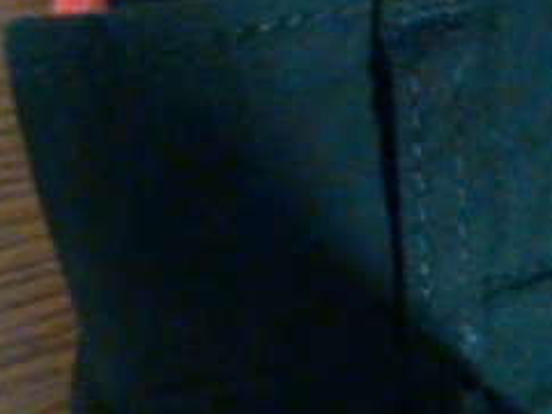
(1) Report the depth value at the point at [504, 49]. Tell me briefly.
Solution: Looks like 9.3cm.
(2) depth from camera for the point at [428, 120]
Tell me briefly.
Solution: It's about 8.7cm away.
(3) Is the point at [63, 336] nearer the camera than the point at [456, 12], or is it the reverse? Tell me briefly.
Solution: Pretty sure it's the point at [456, 12].
(4) How far does the point at [428, 120] sit from the point at [63, 336]? Tell me briefly.
Solution: Somewhere around 7.6cm.
(5) what depth is the point at [116, 274] at
Tell me briefly.
Solution: Estimated at 8.1cm.
(6) distance from camera to the point at [320, 272]? Tell me briefly.
Solution: 8.6cm from the camera.
